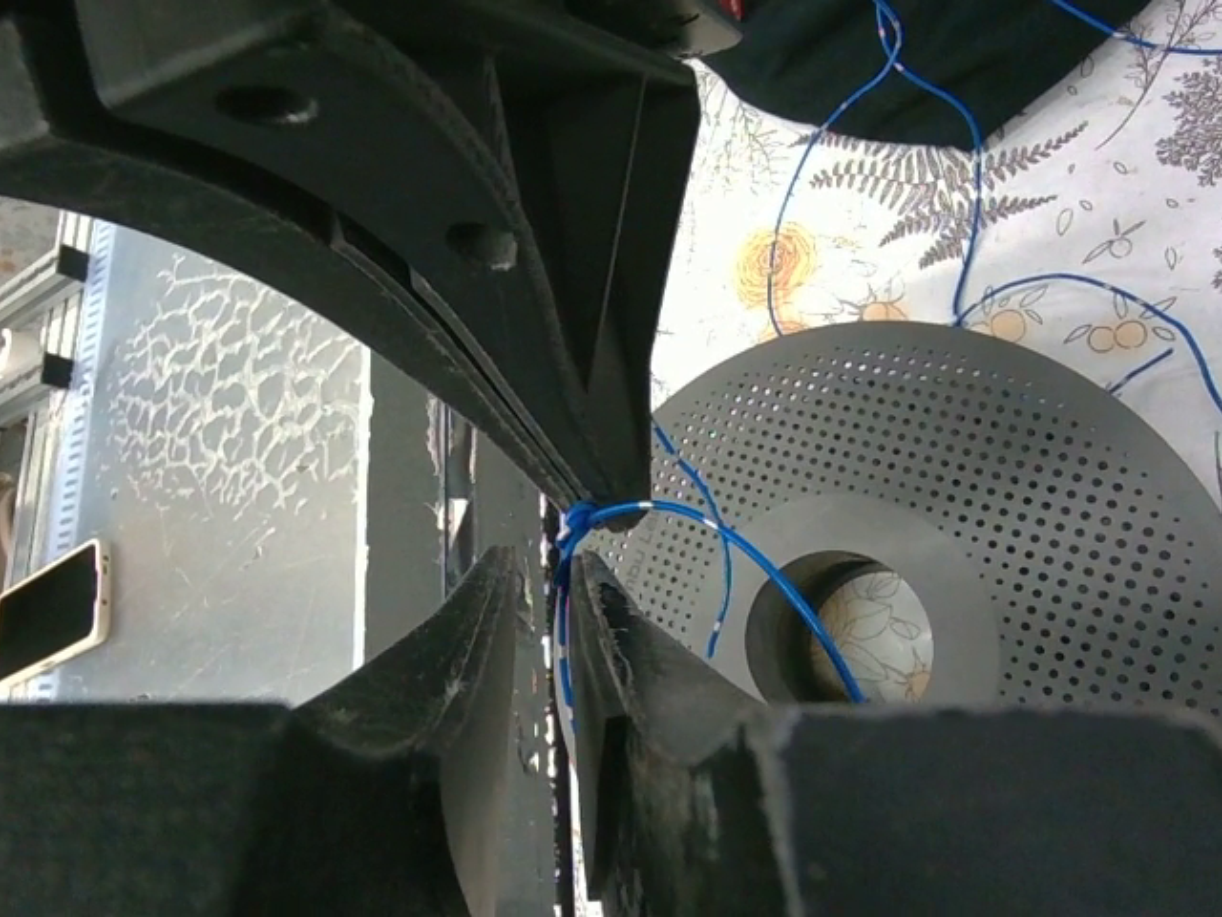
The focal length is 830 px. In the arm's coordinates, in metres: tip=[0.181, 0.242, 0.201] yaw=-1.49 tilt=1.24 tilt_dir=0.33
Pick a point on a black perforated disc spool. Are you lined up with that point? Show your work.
Black perforated disc spool: pixel (900, 440)
Spot straight below the gripper: (853, 638)
Error right in the picture: about 0.037 m
Error up in the picture: about 0.052 m
Picture right, in the arm's axes = (cos(yaw), sin(yaw)) = (cos(-1.49), sin(-1.49)) = (0.081, -0.997)
Picture up, in the arm's axes = (-sin(yaw), cos(yaw)) = (0.997, 0.081)
Move = error right * picture right + error up * picture up = 0.037 * (0.081, -0.997) + 0.052 * (0.997, 0.081) = (0.055, -0.033) m
Goal = tip + move = (0.181, 0.242) + (0.055, -0.033) = (0.236, 0.209) m
Distance to move = sqrt(0.055^2 + (-0.033)^2) = 0.064 m
Lined up (within 0.02 m)? 0.064 >= 0.02, so no
